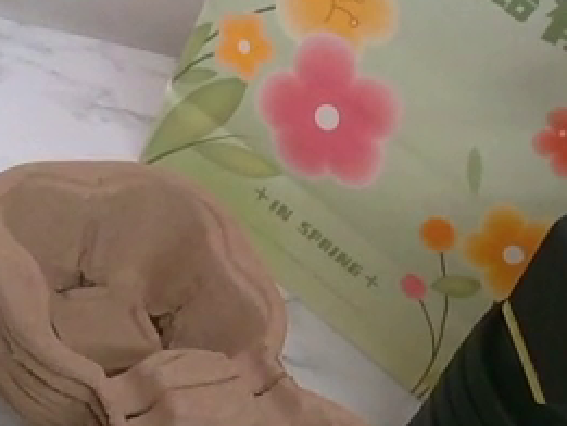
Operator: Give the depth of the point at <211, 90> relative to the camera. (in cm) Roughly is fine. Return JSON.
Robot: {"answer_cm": 43}
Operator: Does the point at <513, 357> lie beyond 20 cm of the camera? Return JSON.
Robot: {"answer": true}
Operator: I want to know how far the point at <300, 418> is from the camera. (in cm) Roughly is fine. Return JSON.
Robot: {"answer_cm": 28}
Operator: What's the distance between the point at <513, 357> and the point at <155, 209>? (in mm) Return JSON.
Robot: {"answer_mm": 146}
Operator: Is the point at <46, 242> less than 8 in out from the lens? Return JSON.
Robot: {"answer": false}
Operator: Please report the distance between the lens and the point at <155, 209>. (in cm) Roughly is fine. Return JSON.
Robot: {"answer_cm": 33}
